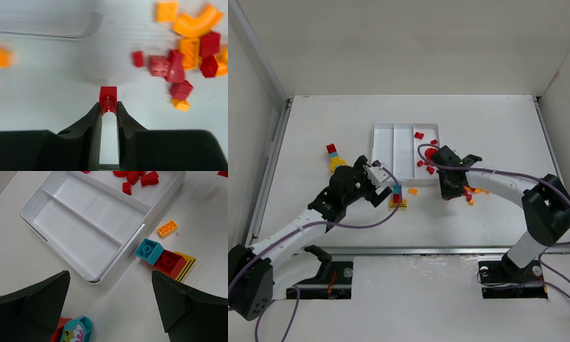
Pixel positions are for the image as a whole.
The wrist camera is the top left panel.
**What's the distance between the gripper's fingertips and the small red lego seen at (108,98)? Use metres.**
0.013 m

